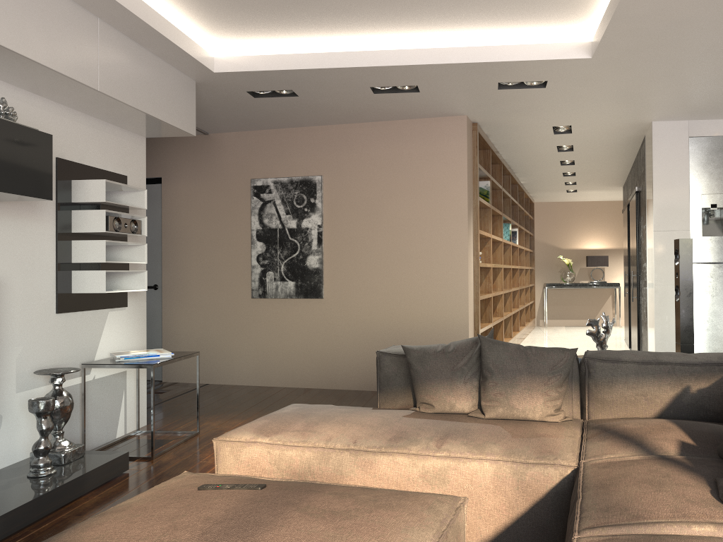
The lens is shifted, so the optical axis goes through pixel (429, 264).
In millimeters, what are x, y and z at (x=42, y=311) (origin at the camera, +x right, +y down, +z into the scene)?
(-2165, 262, 3474)

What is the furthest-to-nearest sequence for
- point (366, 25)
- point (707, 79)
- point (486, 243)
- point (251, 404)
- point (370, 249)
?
point (486, 243)
point (370, 249)
point (251, 404)
point (707, 79)
point (366, 25)

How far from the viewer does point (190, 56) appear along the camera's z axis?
4.01 metres

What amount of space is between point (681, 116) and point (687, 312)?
115 inches

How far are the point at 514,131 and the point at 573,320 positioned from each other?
22.9ft

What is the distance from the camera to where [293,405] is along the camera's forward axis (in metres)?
3.29

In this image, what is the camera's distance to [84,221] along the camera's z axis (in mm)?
3701

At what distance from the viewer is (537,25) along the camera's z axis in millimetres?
4026

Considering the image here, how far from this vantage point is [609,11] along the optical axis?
349cm

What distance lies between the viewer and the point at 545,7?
148 inches

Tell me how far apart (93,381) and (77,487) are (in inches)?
41.2

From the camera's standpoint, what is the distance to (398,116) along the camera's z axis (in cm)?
557

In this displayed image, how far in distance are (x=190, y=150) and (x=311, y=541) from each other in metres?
5.51

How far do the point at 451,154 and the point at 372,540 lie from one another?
14.3ft

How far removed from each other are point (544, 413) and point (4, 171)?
8.55ft

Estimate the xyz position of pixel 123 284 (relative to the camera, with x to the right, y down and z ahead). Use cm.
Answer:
(-204, 13, 414)

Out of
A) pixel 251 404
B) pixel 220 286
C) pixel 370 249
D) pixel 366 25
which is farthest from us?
pixel 220 286

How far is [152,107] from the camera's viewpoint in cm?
392

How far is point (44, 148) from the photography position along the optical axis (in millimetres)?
2962

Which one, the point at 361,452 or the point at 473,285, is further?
the point at 473,285

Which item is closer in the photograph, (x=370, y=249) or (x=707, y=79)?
(x=707, y=79)

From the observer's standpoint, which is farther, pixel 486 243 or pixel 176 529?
pixel 486 243

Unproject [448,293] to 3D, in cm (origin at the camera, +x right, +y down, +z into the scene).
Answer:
(17, 26, 559)
